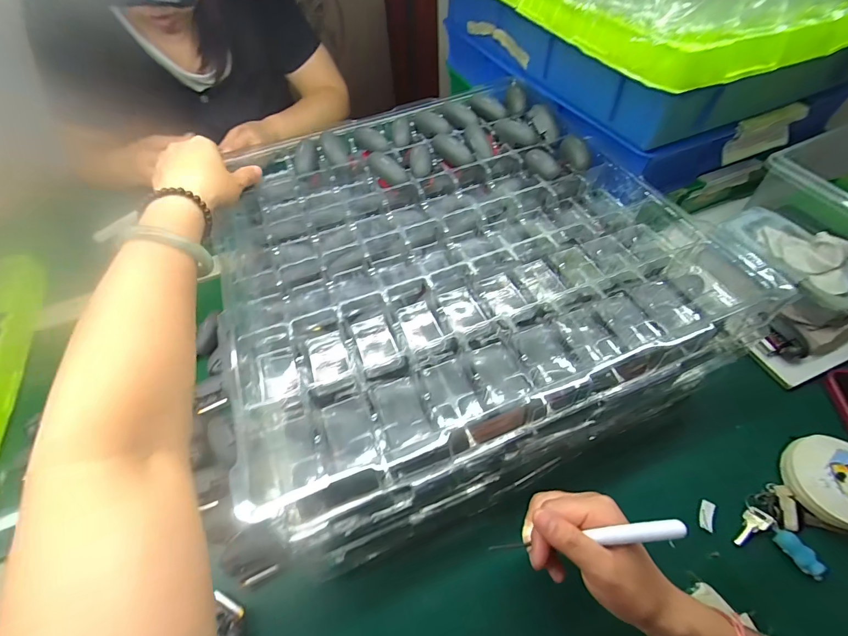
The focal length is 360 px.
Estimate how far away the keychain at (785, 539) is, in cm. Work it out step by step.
Endpoints: (738, 532), (828, 571)
Physical size ≈ 9.1 cm
Size in pixels = √((828 - 738)² + (571 - 532)²) = 98 px
Distance from the camera = focal length · physical size / size in pixels = 360 · 9.1 / 98 = 33.4 cm
